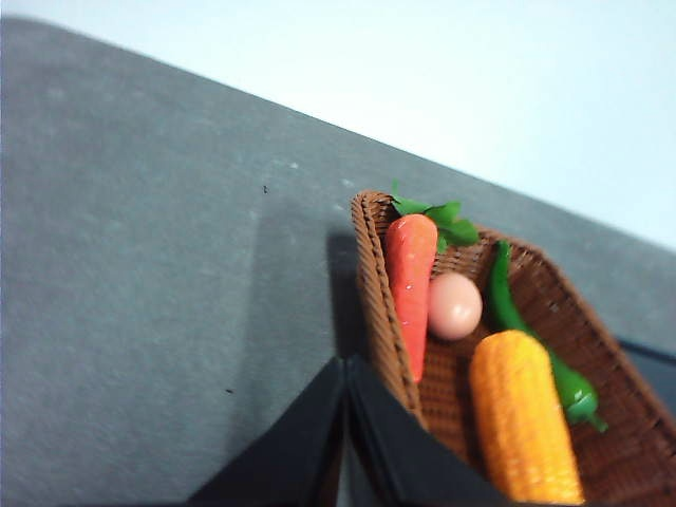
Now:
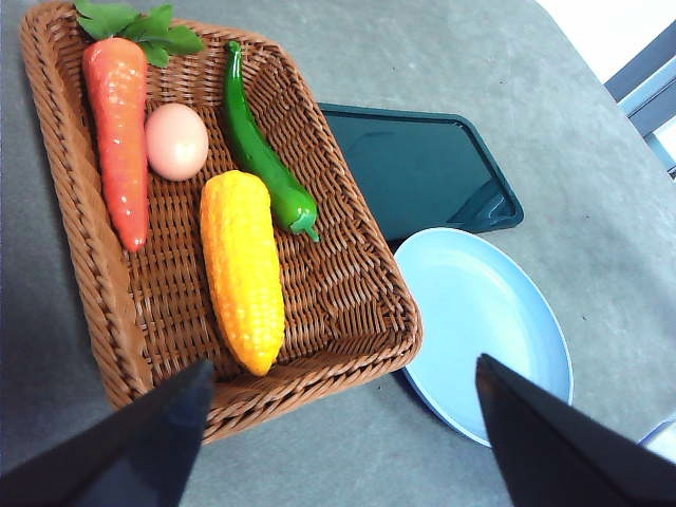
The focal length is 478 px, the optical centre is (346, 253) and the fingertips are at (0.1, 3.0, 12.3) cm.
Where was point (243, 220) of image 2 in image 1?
[531, 374]
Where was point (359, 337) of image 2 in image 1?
out of view
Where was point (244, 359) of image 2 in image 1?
out of view
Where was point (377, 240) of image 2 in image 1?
out of view
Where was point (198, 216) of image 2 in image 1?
[465, 375]
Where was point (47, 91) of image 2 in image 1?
[368, 236]
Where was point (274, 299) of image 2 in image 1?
[570, 469]
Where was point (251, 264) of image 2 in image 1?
[544, 420]
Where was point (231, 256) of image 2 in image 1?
[519, 407]
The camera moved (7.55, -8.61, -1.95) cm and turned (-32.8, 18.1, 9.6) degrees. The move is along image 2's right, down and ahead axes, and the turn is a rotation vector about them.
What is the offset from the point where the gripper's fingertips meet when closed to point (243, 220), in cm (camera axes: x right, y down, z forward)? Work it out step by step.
Match in image 1: (531, 374)
Lens distortion: small
Without the rotation = (531, 374) rotated by (32.8, -18.1, -9.6) degrees = (365, 73)
Parallax in y = 73 - 220 = -147 px
Pixels from centre = 73 - 253 = -180 px
Depth = (focal length × move down - pixels from centre × move ahead) / parallax = (478 × (-8.61) - (-180) × (-1.95)) / (-147) = (-4115.58 - 351) / (-147) = -4466.58 / (-147) = 30.4 cm
Right of the camera = (x - centre x) × depth / focal length = (243 - 346) × 30.4 / 478 = -6.6 cm
Down from the camera = (y - centre y) × depth / focal length = (220 - 253) × 30.4 / 478 = -2.1 cm
Offset = (right, down, depth) - fingertips = (-6.6, -2.1, 30.4) - (0.1, 3.0, 12.3) = (-6.7, -5.1, 18.1) cm
Between the fingers? no
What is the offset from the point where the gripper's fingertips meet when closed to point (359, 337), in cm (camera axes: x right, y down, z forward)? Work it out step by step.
Match in image 1: out of view, so can't triangulate
Depth ≈ 34.0 cm
Right of the camera = (x - centre x) × depth / focal length = (359 - 346) × 34.0 / 478 = 0.9 cm
Down from the camera = (y - centre y) × depth / focal length = (337 - 253) × 34.0 / 478 = 6.0 cm
Offset = (right, down, depth) - fingertips = (0.9, 6.0, 34.0) - (0.1, 3.0, 12.3) = (0.8, 3.0, 21.7) cm
Between the fingers? no
